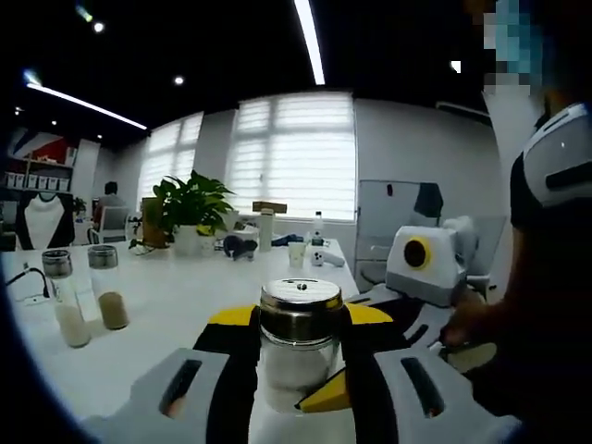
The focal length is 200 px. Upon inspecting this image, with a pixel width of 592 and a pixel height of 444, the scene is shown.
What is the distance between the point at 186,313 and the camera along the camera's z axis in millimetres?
274

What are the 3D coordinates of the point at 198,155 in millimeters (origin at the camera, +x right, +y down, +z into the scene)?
(-1571, -975, 2519)

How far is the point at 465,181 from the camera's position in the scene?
1.760 meters

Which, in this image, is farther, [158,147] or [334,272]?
[158,147]

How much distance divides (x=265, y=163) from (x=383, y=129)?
5.020 feet

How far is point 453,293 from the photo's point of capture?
11.6 cm

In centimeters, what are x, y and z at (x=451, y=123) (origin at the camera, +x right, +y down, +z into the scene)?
(201.8, -130.8, 179.0)

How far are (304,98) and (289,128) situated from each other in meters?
0.505

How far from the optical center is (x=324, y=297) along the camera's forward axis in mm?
88

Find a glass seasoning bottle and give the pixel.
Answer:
(299, 348)

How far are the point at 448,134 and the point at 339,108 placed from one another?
149.4cm

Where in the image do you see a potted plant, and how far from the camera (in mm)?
(190, 211), 700 mm

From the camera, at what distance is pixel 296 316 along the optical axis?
0.081 meters

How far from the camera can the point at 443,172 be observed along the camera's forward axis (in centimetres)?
183.3

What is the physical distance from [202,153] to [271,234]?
2275 millimetres

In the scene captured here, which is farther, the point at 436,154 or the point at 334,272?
the point at 436,154

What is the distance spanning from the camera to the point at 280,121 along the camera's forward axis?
232.3 centimetres

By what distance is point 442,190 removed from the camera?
1.834 m

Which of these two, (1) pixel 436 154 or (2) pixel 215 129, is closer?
(1) pixel 436 154

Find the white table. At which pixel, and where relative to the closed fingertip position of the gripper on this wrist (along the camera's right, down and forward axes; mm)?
[176, 300], offset (-255, 112, 186)
